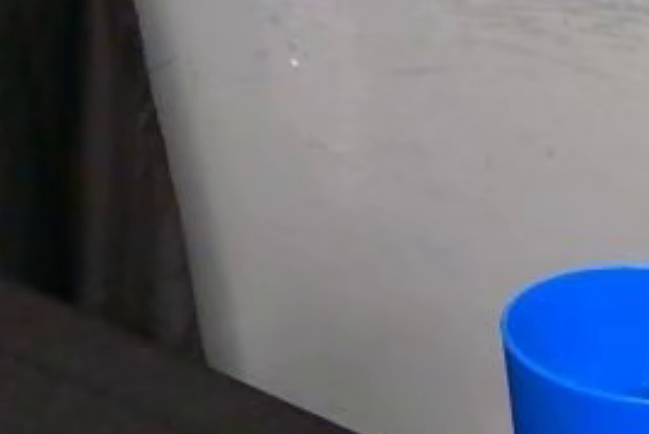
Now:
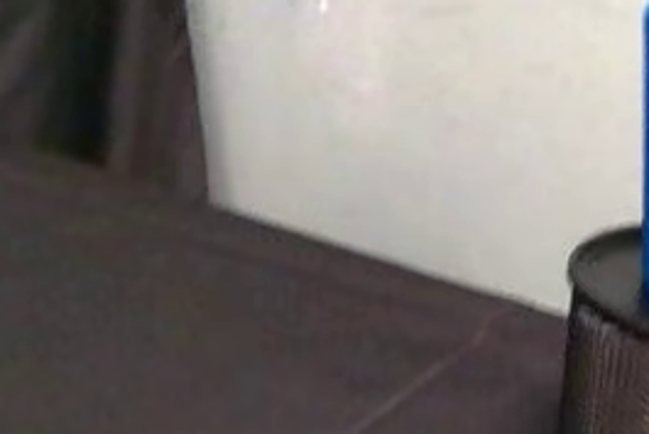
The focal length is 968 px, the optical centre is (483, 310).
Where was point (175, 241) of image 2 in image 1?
[92, 401]
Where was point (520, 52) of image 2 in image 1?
[502, 118]
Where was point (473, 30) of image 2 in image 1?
[451, 93]
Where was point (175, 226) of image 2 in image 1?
[96, 377]
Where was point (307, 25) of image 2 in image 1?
[279, 83]
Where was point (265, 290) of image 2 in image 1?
out of view
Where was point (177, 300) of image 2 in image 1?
out of view
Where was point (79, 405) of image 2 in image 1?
out of view
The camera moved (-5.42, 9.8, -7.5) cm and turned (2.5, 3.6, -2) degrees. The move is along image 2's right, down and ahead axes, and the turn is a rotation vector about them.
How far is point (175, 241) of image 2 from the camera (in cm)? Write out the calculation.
Match in image 1: (92, 401)
Lens distortion: small
Corrected for the turn = (92, 401) rotated by (-2.5, -3.6, 2) degrees = (13, 432)
Parallax in y = 432 - 241 = 191 px
Pixels from centre = 432 - 310 = 122 px
Depth = (focal length × move down - pixels from centre × move ahead) / parallax = (968 × 9.8 - 122 × (-7.5)) / 191 = (9486.4 - (-915)) / 191 = 10401.4 / 191 = 54.5 cm
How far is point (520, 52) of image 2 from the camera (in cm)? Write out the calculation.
Match in image 1: (502, 118)
Lens distortion: small
Corrected for the turn = (502, 118) rotated by (-2.5, -3.6, 2) degrees = (447, 161)
Parallax in y = 161 - 52 = 109 px
Pixels from centre = 161 - 310 = -149 px
Depth = (focal length × move down - pixels from centre × move ahead) / parallax = (968 × 9.8 - (-149) × (-7.5)) / 109 = (9486.4 - 1117.5) / 109 = 8368.9 / 109 = 76.8 cm
